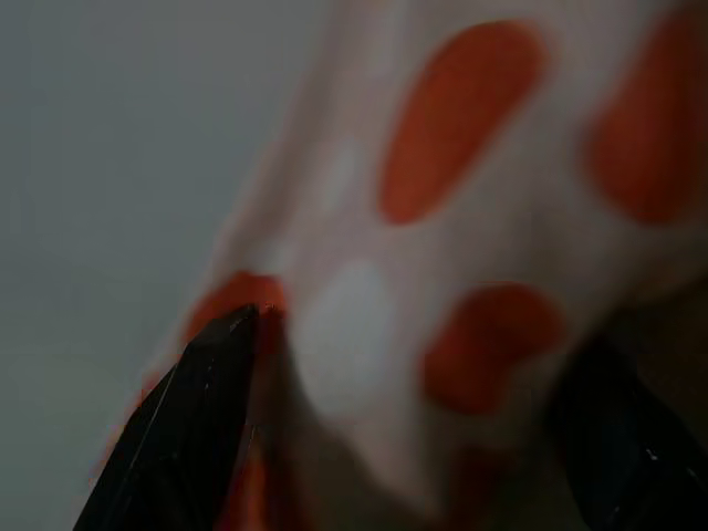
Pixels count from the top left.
(1) What depth does the camera see the orange-dotted fabric near 443,254 at, in inches?
Solution: 2.7 inches.
(2) How far is the orange-dotted fabric near 443,254 away from the point at 111,503, in inches?
Solution: 2.3 inches.
(3) How far is the point at 111,503 from where the picture was taken, in inches?
Solution: 2.5 inches.
(4) depth from camera for the point at 483,417
(Unit: inches)
Solution: 2.9 inches.
(5) Seen from the camera, which is farther off, the point at 148,419 or the point at 251,387?
Solution: The point at 251,387.
(6) What's the as-the-crow-flies distance from the point at 148,419 to the point at 483,417, in inches?
Solution: 2.1 inches.
(7) Give the depth of the point at 447,264 relative to the camera. (Unit: inches)
Solution: 2.7 inches.
(8) Tell me the distance between the camera and the point at 386,139. (Unit: inches)
Solution: 3.2 inches.
